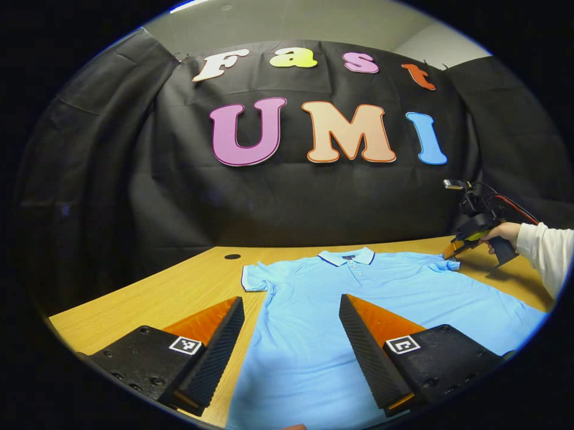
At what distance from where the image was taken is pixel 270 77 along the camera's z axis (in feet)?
2.02

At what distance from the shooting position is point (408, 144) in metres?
0.59

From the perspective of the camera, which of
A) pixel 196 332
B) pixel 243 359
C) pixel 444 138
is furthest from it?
pixel 444 138

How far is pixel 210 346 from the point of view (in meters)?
0.07

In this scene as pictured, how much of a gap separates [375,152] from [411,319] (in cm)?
61.8

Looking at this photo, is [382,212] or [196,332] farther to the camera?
[382,212]

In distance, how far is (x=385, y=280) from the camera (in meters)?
0.32

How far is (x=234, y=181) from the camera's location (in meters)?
0.68

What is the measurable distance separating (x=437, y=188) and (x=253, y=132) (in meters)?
0.76

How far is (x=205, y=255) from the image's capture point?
588 mm

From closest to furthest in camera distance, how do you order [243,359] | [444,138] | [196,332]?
[196,332] → [243,359] → [444,138]

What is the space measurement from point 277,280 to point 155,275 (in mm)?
320

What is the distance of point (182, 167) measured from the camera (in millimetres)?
675

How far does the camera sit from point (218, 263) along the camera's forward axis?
1.688ft

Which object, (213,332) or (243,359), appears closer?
(213,332)

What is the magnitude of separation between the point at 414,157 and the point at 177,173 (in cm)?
94.5

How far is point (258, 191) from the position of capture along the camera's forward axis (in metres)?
0.67

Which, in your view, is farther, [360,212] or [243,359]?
[360,212]

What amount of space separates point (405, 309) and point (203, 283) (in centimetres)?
38.7

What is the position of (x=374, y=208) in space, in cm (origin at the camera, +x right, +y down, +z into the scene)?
(31.3, -2.9, 63.5)

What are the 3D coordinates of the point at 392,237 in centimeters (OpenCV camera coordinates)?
(39.9, 9.5, 64.2)

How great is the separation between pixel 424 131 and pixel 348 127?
334mm

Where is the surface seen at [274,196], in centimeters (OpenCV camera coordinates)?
(-4.3, -7.3, 67.1)
